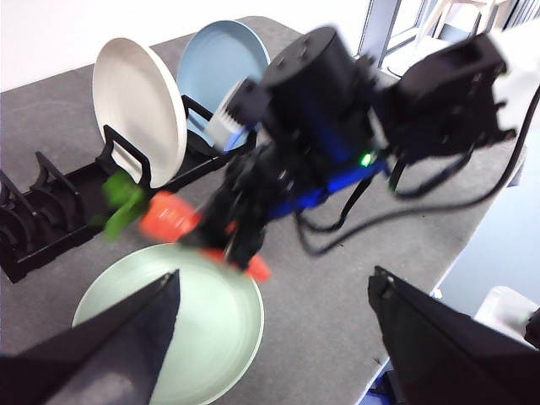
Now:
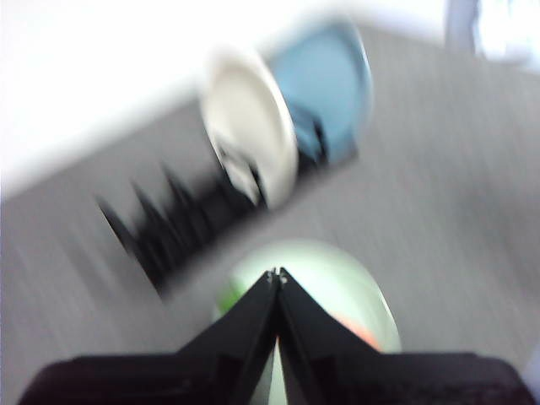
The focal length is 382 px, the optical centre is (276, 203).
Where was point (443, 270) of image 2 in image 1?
[322, 269]
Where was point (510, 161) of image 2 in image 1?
hidden
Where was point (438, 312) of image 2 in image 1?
[312, 310]
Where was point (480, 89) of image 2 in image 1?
hidden
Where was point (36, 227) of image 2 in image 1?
out of view
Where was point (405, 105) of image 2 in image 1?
hidden
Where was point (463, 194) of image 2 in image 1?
[348, 198]
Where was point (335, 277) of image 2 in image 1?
[218, 273]
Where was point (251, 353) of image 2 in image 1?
on the gripper
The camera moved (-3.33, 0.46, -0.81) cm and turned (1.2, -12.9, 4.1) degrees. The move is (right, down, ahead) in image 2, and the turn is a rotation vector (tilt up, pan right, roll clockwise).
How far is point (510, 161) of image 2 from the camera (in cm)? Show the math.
In image 1: hidden, so can't triangulate
Depth ≈ 62.2 cm
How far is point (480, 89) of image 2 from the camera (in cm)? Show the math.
In image 1: hidden, so can't triangulate
Depth ≈ 76.8 cm
